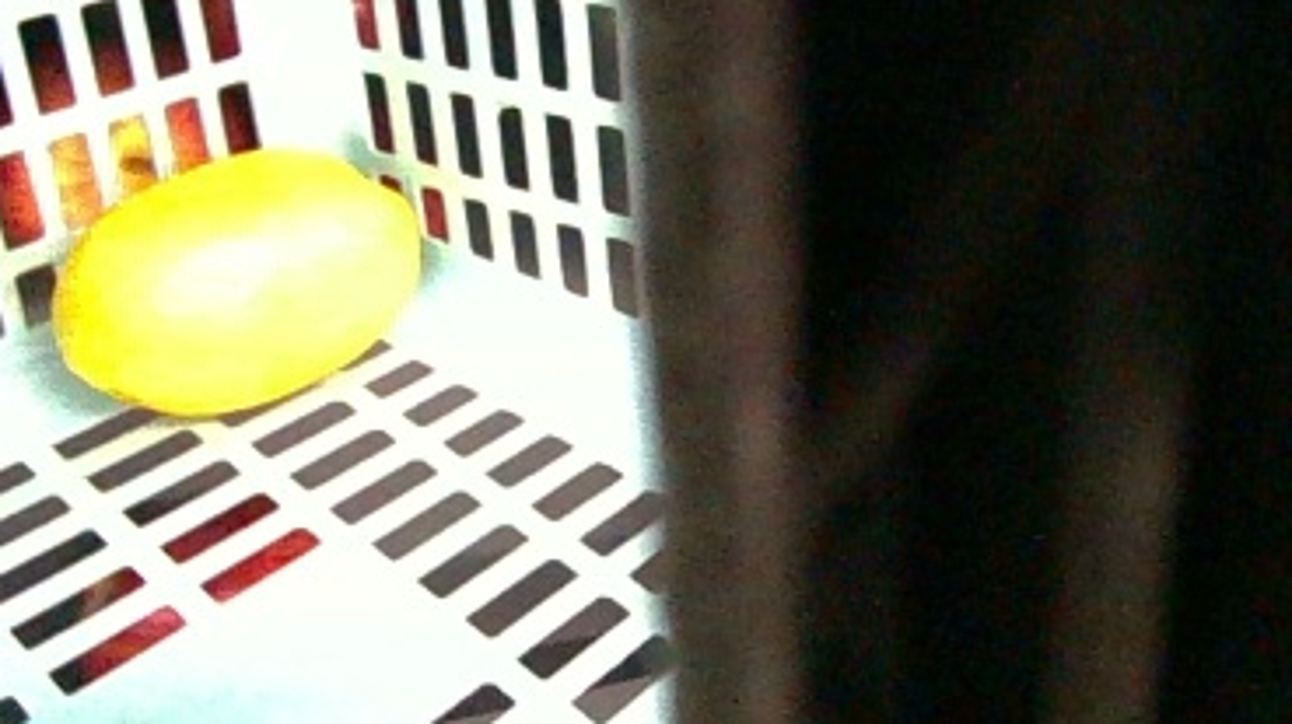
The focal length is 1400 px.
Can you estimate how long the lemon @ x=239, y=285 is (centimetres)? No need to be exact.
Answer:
Roughly 8 centimetres at its longest.
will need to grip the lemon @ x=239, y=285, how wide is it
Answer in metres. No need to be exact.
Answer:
Around 0.06 metres, I'd say.
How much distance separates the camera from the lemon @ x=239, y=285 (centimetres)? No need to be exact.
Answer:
Depth: 31 centimetres.
